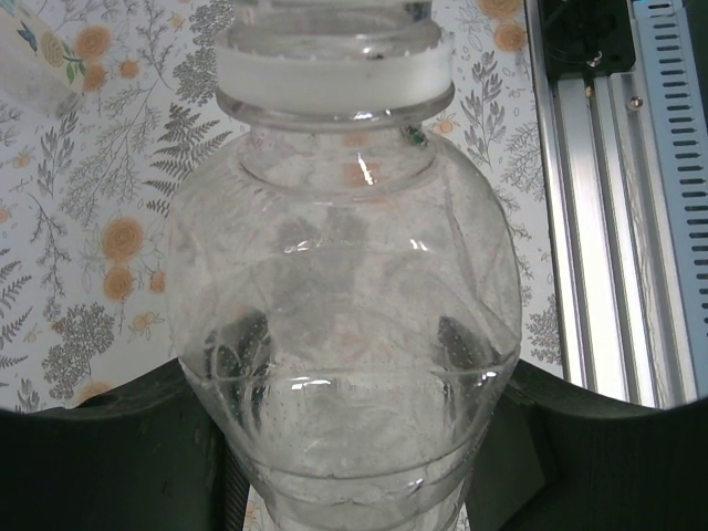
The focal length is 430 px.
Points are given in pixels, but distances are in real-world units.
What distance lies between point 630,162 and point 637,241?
0.222 feet

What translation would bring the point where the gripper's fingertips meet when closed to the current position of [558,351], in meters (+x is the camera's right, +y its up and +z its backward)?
(0.159, -0.047, -0.182)

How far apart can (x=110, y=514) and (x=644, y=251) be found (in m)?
0.39

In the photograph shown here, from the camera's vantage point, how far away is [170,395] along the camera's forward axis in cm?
7.9

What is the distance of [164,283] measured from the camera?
0.38 metres

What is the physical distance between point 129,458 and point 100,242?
0.39 metres

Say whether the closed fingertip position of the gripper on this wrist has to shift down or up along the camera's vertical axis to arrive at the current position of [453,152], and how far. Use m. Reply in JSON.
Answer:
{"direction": "up", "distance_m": 0.117}

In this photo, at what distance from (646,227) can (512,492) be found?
0.34 meters

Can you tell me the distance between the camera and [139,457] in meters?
0.07

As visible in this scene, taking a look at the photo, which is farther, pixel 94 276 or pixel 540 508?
pixel 94 276

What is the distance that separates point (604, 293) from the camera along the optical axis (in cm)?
33.6

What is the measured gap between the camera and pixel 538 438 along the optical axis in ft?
0.22

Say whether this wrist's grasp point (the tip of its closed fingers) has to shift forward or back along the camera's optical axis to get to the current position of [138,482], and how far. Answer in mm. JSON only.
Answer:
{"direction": "back", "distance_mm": 84}

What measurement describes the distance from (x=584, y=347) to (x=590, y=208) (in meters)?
0.11

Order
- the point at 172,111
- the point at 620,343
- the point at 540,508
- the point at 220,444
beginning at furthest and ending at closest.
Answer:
the point at 172,111, the point at 620,343, the point at 220,444, the point at 540,508

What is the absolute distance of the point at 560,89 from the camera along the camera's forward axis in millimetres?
374

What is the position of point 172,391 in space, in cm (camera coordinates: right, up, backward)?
(-3.4, -2.4, -8.2)

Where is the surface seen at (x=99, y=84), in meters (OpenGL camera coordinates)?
(-0.250, 0.181, -0.428)

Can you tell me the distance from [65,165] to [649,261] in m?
0.52

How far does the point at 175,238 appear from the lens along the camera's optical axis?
1.259 ft

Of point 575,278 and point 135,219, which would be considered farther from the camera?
point 135,219

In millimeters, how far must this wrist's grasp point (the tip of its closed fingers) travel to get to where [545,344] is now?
241

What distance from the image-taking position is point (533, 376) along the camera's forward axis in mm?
89

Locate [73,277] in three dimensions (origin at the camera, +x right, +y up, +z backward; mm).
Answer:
(-250, -10, -389)

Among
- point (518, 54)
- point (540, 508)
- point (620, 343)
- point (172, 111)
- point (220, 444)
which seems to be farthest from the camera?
point (172, 111)

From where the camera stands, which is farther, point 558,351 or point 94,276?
point 94,276

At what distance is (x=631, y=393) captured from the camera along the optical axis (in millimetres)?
320
